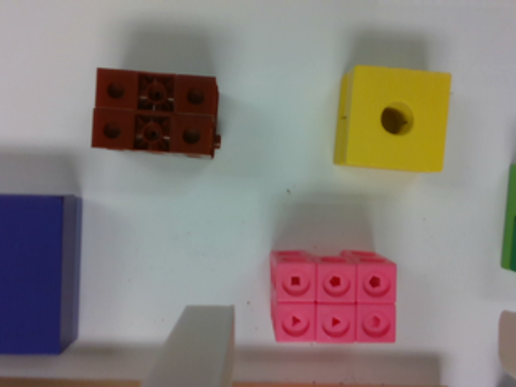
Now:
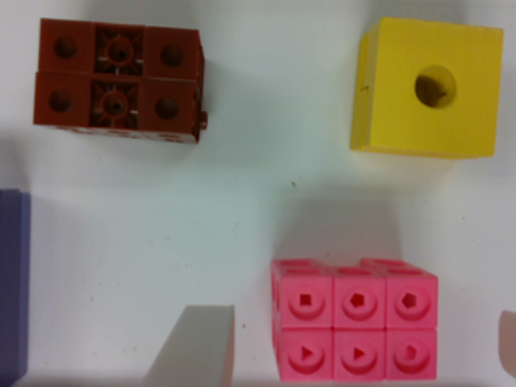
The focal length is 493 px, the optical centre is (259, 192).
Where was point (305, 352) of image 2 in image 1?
[295, 320]
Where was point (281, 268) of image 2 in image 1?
[277, 257]
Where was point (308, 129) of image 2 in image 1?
[300, 148]
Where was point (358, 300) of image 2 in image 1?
[336, 281]
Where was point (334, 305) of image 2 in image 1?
[317, 285]
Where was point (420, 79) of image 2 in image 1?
[386, 111]
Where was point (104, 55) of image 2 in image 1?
[144, 95]
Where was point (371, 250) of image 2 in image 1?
[350, 244]
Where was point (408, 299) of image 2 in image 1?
[374, 280]
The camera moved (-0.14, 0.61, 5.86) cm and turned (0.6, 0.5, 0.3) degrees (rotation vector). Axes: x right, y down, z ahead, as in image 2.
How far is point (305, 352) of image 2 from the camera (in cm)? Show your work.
Same point in image 1: (295, 320)
Lens distortion: small
Corrected for the turn = (295, 320) rotated by (-0.6, -0.5, -0.3) degrees = (291, 325)
Shift in y = 325 - 352 = -27 px
Pixels from centre = 325 - 192 = 133 px
Depth = (focal length × move down - pixels from centre × move ahead) / shift = (493 × 0.61 - 133 × 5.86) / (-27) = (300.73 - 779.38) / (-27) = -478.65 / (-27) = 17.7 cm
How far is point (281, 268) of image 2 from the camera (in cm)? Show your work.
Same point in image 1: (277, 257)
Lens distortion: small
Corrected for the turn = (277, 257) rotated by (-0.6, -0.5, -0.3) degrees = (273, 262)
Shift in x = 273 - 281 = -8 px, too small to triangulate
Estimated depth ≈ 20.1 cm
